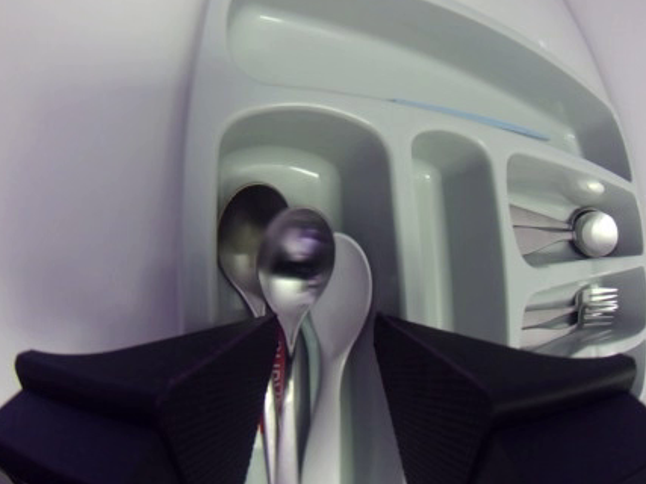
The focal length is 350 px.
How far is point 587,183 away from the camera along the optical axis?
185 millimetres

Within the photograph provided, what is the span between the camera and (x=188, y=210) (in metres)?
0.092

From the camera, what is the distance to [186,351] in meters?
0.077

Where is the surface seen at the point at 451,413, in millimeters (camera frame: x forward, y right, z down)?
(67, 29, 39)

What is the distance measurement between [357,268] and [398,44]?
0.431ft

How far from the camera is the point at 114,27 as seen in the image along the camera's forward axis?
115 millimetres

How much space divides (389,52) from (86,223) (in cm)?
17.5

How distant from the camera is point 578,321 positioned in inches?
8.40

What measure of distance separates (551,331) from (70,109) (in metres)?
0.302

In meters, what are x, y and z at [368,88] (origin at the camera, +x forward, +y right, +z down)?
(0.165, 0.023, -0.079)

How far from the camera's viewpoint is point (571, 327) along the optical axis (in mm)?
208

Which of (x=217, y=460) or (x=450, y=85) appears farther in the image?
(x=450, y=85)

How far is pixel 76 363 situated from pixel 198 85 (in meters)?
0.088

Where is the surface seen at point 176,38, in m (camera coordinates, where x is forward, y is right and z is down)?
(0.127, -0.068, -0.093)

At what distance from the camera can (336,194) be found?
0.137m

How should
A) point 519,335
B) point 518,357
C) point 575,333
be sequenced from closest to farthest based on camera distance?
point 518,357, point 519,335, point 575,333

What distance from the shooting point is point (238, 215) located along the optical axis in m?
0.122

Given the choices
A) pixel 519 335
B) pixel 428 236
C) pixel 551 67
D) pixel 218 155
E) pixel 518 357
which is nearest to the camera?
pixel 518 357

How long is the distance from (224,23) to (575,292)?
0.955 ft

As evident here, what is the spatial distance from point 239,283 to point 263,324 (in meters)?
0.027

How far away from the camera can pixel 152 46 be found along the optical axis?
122 mm

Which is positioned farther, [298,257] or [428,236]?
[428,236]
